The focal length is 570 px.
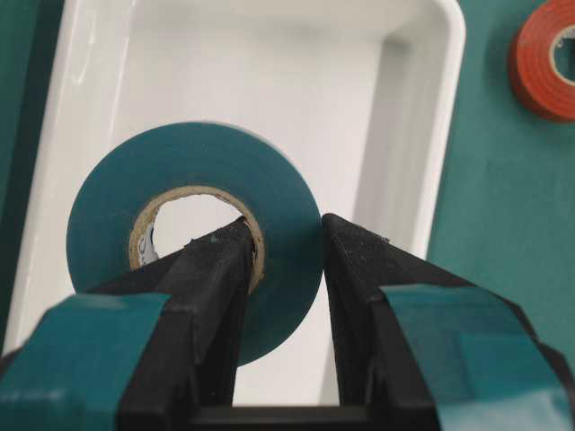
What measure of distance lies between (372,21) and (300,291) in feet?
0.826

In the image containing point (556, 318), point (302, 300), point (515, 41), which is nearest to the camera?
point (556, 318)

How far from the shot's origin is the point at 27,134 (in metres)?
0.365

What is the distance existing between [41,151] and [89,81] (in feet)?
0.179

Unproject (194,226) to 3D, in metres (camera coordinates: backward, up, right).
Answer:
(-0.356, -0.010, -0.053)

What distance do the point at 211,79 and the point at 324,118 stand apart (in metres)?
0.076

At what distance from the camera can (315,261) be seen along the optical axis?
138mm

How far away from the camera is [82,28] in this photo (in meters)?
0.329

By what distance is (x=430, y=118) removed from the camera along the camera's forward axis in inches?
12.67

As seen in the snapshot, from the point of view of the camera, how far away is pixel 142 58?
36.4 centimetres

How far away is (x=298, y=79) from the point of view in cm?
36.0

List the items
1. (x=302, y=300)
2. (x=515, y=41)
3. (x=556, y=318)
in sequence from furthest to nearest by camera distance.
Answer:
(x=515, y=41) > (x=302, y=300) > (x=556, y=318)

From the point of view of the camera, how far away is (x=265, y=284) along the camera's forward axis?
5.47 inches

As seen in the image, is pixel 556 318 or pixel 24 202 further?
pixel 24 202

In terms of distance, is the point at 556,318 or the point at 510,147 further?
the point at 510,147

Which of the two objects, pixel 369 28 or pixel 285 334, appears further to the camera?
pixel 369 28

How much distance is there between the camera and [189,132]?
0.129 m

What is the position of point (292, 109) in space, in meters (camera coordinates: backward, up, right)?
(-0.360, 0.065, 0.008)

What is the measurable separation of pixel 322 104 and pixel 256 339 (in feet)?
0.790

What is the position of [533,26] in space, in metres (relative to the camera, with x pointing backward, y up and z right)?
(-0.338, 0.110, 0.151)

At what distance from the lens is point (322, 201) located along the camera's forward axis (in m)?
0.359

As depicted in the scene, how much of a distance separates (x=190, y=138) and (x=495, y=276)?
7.1 centimetres

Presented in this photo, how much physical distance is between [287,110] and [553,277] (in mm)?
195
